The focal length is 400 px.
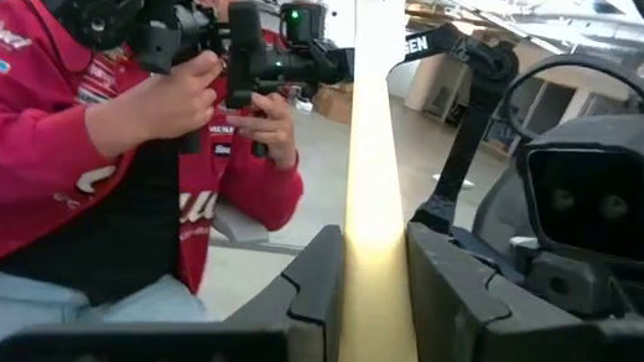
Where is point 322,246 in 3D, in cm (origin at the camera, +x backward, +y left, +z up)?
(-9.0, 0.0, -1.5)

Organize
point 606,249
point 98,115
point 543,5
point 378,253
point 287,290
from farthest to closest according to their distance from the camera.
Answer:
1. point 543,5
2. point 98,115
3. point 606,249
4. point 378,253
5. point 287,290

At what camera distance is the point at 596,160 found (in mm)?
149

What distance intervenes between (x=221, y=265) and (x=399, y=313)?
210.7cm

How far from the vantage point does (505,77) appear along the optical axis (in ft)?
1.80

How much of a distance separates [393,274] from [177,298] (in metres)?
0.74

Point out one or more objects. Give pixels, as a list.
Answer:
- red shirt (45,133)

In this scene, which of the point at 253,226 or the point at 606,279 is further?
the point at 253,226

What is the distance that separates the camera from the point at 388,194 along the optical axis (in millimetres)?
111

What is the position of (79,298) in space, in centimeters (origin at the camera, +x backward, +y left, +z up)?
(-64.7, 38.6, -18.7)

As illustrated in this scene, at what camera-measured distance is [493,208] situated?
6.566ft

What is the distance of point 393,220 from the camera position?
0.10 metres

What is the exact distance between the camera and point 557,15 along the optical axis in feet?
14.30

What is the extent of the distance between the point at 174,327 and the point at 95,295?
0.74 m

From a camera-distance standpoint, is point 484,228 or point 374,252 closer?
point 374,252

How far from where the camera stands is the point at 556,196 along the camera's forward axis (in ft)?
0.54

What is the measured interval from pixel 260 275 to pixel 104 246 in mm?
1507

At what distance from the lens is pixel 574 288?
0.16m
